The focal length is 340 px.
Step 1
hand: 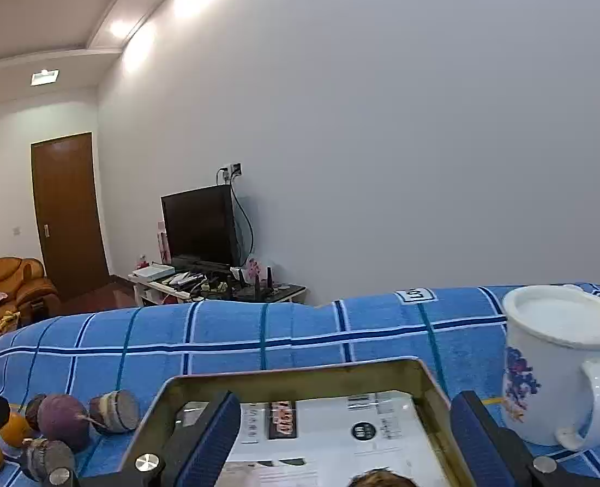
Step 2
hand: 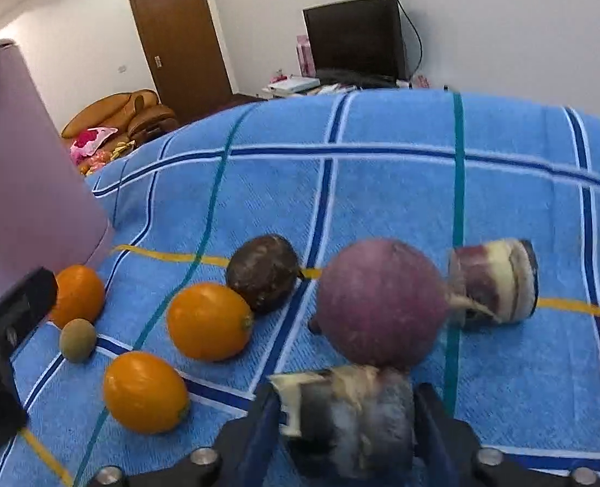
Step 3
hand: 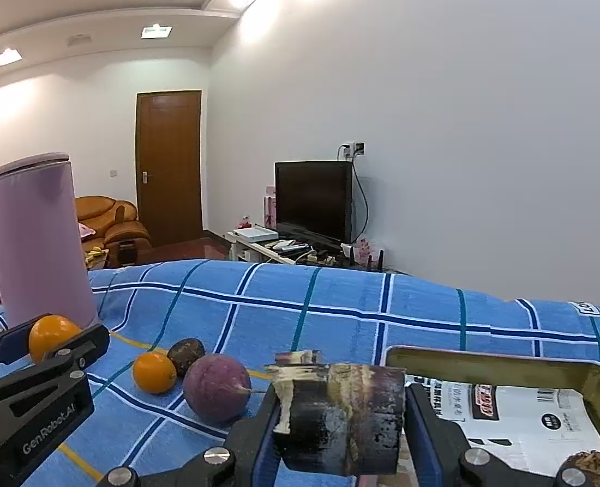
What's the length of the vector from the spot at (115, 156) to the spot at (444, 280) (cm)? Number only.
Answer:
411.7
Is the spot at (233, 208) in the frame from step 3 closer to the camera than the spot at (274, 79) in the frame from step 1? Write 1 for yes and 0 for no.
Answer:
0
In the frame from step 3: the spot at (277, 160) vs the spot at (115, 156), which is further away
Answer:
spot at (115, 156)
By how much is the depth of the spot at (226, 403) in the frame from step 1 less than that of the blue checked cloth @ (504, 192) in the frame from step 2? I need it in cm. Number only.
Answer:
6.4
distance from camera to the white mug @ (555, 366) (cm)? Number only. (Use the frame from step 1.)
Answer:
14.9
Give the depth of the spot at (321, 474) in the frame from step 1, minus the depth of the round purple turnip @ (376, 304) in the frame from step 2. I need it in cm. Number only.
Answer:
8.0
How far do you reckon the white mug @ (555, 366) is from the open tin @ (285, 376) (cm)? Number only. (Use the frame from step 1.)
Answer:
19.5
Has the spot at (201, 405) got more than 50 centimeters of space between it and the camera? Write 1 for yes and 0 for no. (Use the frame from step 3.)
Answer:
0
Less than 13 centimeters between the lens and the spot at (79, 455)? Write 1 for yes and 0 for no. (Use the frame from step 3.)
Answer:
0
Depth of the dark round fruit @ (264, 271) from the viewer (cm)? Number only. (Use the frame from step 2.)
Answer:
15.9
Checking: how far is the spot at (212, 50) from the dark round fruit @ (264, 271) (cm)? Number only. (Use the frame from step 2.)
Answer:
444.0
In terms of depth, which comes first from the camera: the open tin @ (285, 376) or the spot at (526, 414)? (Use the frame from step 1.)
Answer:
spot at (526, 414)
